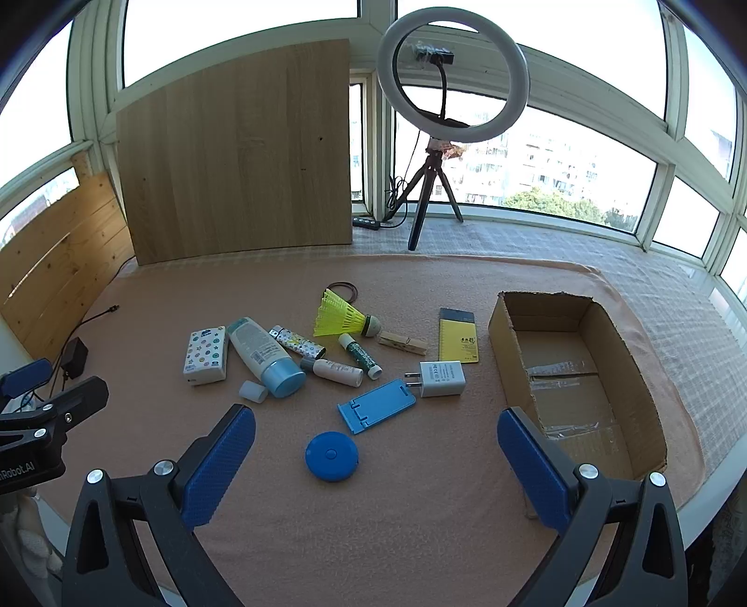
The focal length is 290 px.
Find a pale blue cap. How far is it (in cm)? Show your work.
Position in the image: (284, 378)
Edge pixels: (271, 364), (295, 391)
Size in the image = sqrt((295 - 271)**2 + (391 - 364)**2) = 36 px
Physical size ~ 3.9 cm
Depth = focal length * physical size / size in the image = 290 * 3.9 / 36 = 31.4 cm
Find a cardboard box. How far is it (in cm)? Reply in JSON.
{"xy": [566, 365], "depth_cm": 31.9}
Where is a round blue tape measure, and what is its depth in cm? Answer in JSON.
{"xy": [330, 452], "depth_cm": 24.8}
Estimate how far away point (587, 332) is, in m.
0.341
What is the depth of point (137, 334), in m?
0.372
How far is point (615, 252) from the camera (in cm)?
58.9
